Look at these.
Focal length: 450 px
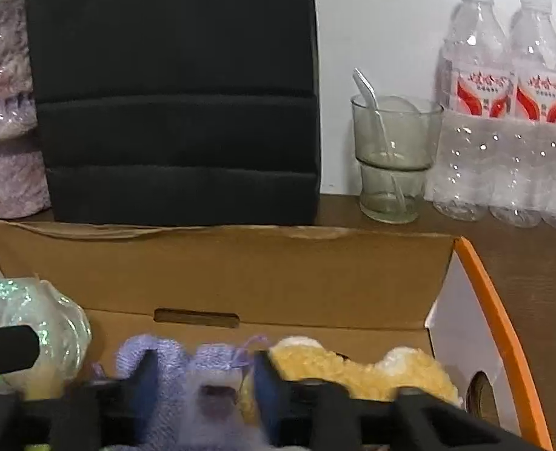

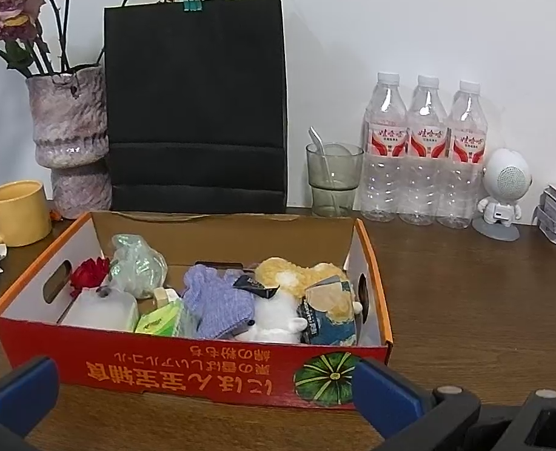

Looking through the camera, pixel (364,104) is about 26.8 in away.
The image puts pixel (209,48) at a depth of 22.2 in.
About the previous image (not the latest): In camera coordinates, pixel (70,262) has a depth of 11.3 in.
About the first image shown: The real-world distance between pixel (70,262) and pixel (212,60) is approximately 7.3 in.
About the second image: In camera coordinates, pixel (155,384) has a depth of 13.3 in.
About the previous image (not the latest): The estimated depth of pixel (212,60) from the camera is 13.1 in.
